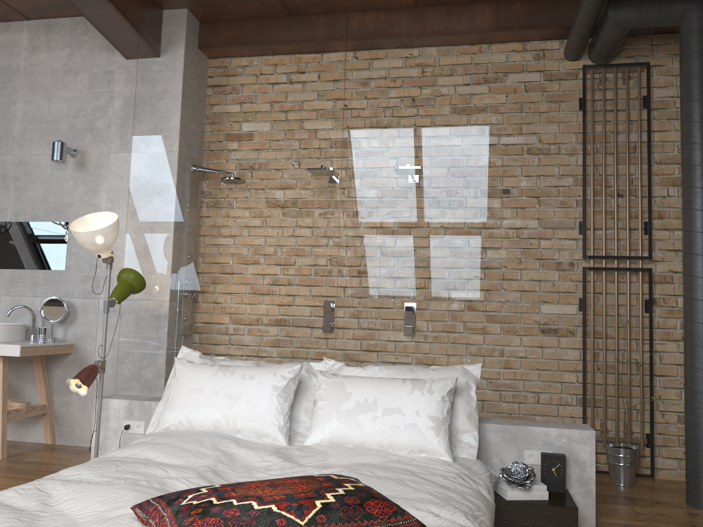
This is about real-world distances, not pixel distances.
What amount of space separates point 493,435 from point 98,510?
199cm

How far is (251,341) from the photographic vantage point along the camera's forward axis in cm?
369

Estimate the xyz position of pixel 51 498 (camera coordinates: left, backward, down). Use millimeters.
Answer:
(1008, -2044, 789)

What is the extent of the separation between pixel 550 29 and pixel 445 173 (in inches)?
40.1

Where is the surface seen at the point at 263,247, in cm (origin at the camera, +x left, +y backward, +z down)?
(54, -373, -10)

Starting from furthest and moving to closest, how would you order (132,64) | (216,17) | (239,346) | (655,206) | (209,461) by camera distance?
(132,64)
(655,206)
(216,17)
(239,346)
(209,461)

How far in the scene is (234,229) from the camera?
3.78 m

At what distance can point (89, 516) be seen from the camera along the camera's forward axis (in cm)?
187

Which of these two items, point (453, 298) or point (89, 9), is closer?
point (453, 298)

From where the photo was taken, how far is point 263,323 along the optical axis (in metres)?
3.69

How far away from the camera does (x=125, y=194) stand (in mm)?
4664

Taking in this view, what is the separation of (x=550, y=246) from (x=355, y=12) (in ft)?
6.10

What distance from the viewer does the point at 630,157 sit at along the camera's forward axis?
429cm

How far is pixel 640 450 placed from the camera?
161 inches

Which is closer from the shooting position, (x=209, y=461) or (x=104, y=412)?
(x=209, y=461)

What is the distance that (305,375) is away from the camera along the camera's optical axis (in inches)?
131

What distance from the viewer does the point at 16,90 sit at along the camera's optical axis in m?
4.95

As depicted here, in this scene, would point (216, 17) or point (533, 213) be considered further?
point (216, 17)

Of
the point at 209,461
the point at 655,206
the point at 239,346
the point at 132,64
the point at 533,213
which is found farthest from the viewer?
the point at 132,64

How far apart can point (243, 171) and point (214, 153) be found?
0.23m

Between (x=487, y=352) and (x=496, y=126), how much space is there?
1298 millimetres

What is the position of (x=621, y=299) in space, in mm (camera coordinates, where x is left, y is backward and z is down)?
(-1870, -4214, 249)

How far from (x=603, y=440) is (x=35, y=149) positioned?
479 cm
